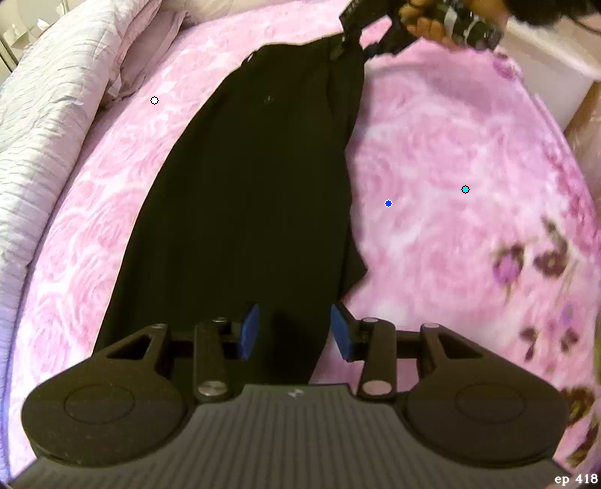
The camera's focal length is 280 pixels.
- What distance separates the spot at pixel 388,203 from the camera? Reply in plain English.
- The depth is 0.261m.
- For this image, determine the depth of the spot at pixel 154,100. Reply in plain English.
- Depth: 0.503m.
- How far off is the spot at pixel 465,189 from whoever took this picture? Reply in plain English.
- Around 0.248m.
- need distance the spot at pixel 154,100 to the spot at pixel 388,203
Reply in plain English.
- Just about 0.558m.
